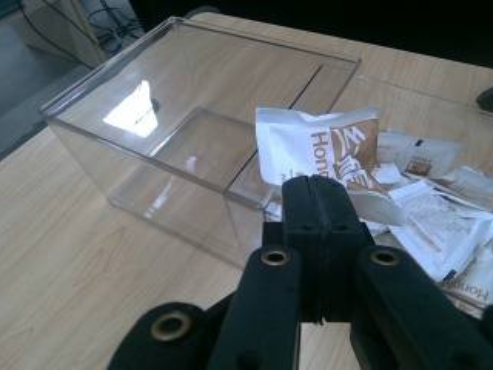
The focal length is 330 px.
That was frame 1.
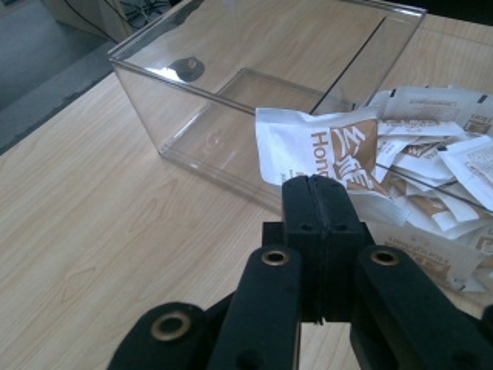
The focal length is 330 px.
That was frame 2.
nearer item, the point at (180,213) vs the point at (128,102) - The point at (180,213).
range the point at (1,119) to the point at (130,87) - 142.3 centimetres.
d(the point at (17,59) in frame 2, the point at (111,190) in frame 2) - 172.0 centimetres.
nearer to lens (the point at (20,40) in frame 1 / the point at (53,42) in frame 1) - The point at (53,42) in frame 1.
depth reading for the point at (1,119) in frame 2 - 138.0 centimetres.
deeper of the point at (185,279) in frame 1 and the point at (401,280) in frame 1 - The point at (185,279) in frame 1.
